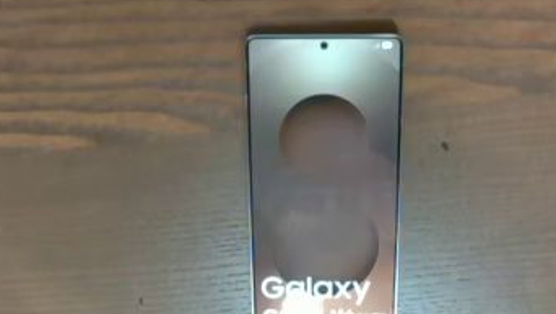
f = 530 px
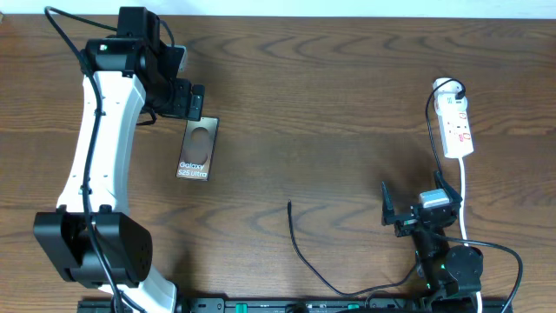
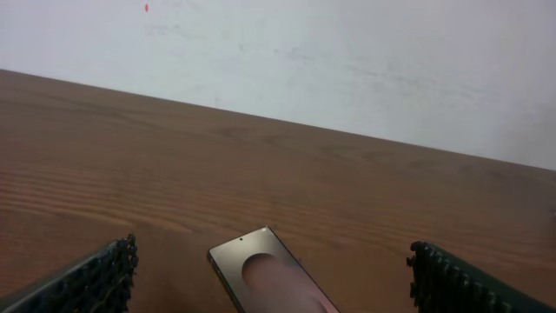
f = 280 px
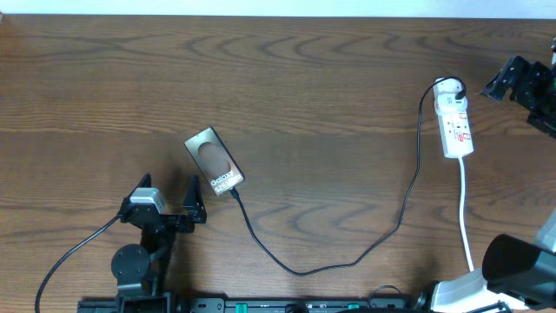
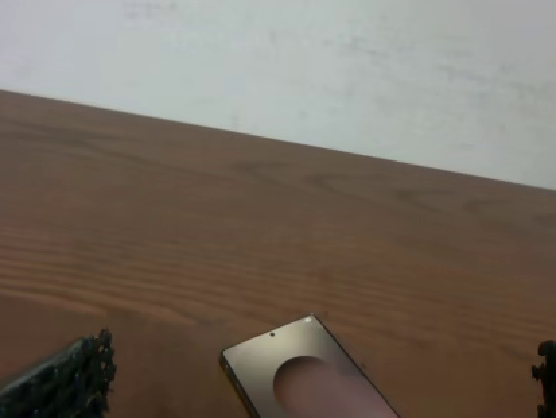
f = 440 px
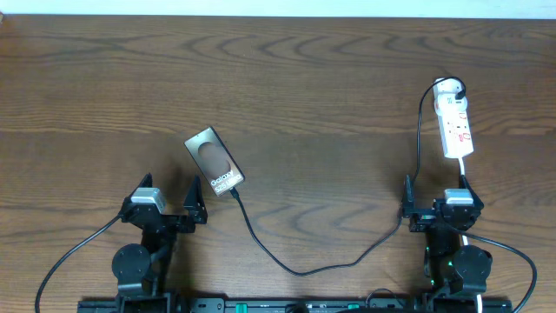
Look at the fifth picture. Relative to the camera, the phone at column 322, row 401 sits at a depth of 0.266 m.
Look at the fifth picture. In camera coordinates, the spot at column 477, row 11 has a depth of 0.521 m.
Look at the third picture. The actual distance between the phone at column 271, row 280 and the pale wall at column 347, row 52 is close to 0.467 m.
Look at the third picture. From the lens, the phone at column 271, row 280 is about 0.269 m away.
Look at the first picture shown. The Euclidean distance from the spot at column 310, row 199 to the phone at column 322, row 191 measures 0.008 m.
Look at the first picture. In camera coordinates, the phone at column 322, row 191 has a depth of 0.270 m.
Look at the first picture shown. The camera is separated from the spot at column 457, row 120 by 0.269 m.
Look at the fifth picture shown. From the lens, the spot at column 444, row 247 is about 0.453 m away.
